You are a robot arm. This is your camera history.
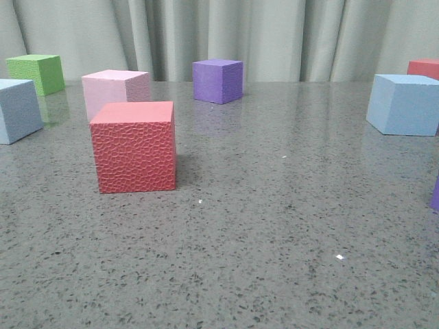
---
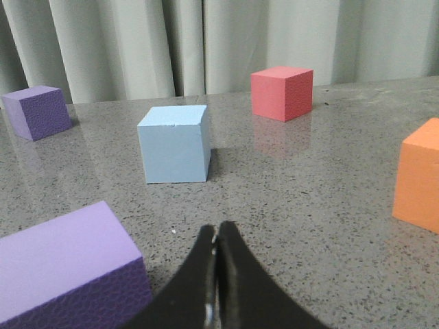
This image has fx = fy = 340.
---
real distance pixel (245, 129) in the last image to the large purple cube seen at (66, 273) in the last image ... 12.9 inches
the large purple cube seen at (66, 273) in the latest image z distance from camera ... 5.7 inches
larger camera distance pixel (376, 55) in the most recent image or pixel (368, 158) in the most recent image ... pixel (376, 55) in the most recent image
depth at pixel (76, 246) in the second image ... 6.4 inches
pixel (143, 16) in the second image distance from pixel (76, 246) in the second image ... 19.7 inches
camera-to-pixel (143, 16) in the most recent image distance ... 22.5 inches
